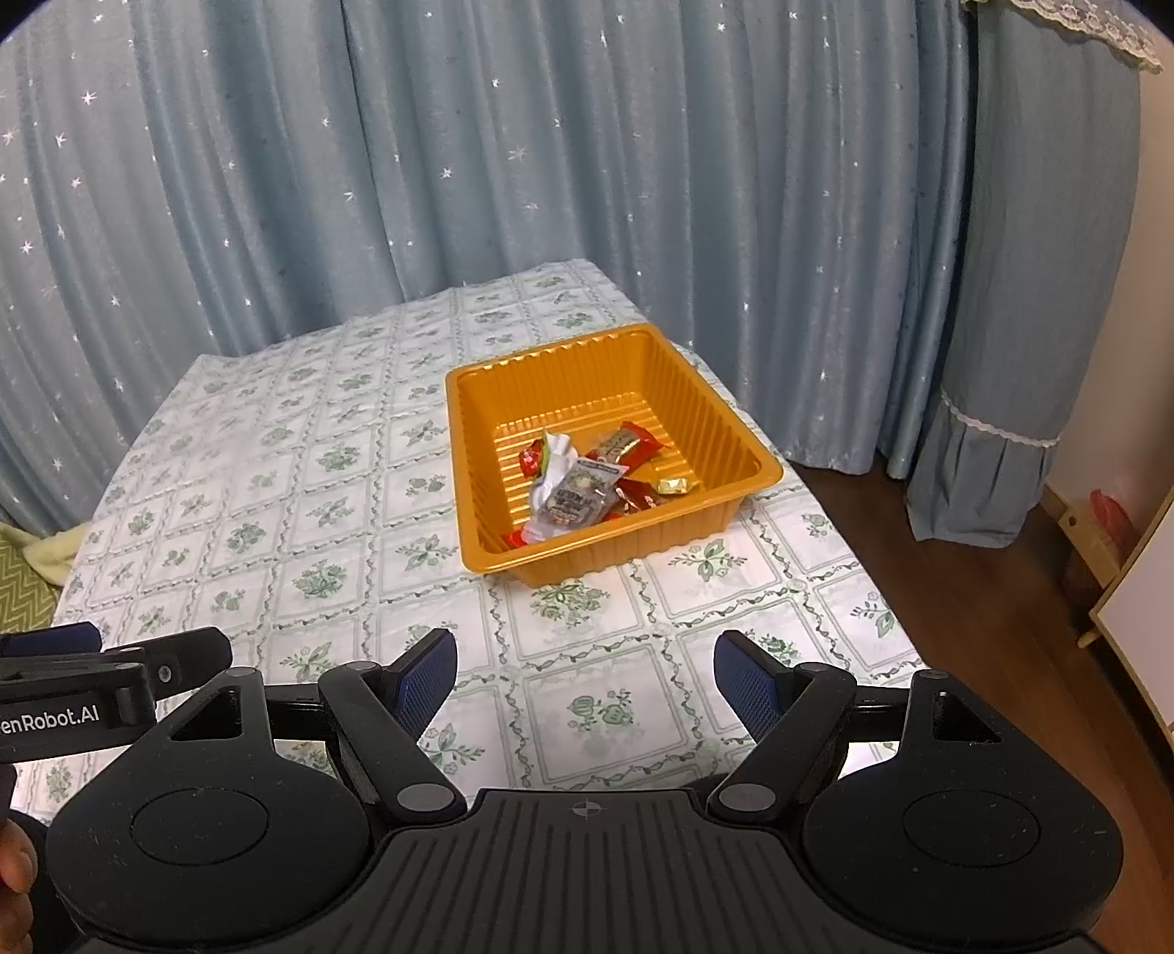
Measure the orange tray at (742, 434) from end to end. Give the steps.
True size ~ 21.6 cm
Opposite edges: (455, 489), (737, 414)
Apparent size = sqrt((737 - 455)**2 + (489 - 414)**2) = 292 px
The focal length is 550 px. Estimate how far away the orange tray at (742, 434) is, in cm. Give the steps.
Depth = focal length * true size / apparent size = 550 * 21.6 / 292 = 40.7 cm
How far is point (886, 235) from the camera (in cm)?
100.7
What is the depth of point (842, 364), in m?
1.273
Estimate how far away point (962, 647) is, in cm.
105.6
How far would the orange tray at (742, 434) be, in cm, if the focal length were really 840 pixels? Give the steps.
Depth = focal length * true size / apparent size = 840 * 21.6 / 292 = 62.1 cm
